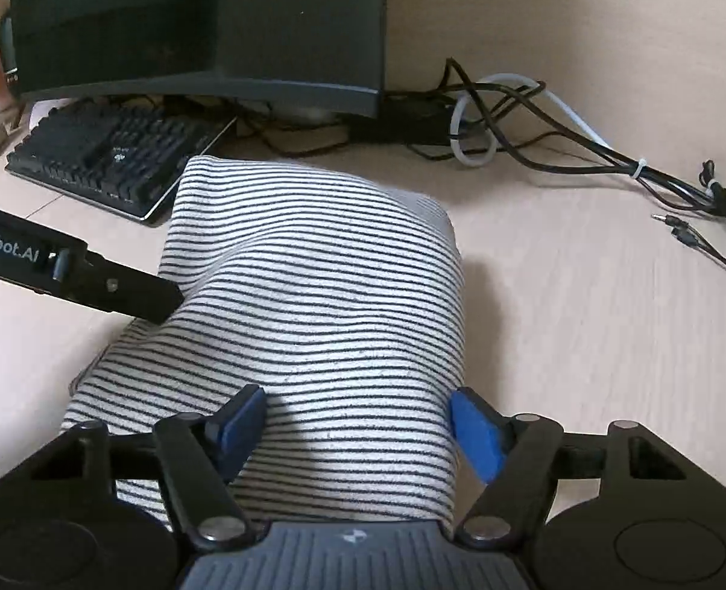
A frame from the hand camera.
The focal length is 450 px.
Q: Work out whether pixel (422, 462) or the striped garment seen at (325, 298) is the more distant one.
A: the striped garment seen at (325, 298)
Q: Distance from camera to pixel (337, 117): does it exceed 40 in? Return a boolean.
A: false
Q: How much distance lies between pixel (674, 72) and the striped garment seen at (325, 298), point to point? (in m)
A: 0.368 m
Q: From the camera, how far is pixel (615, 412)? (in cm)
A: 19.4 cm
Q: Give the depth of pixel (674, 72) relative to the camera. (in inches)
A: 11.2 in
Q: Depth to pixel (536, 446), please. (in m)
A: 0.084 m
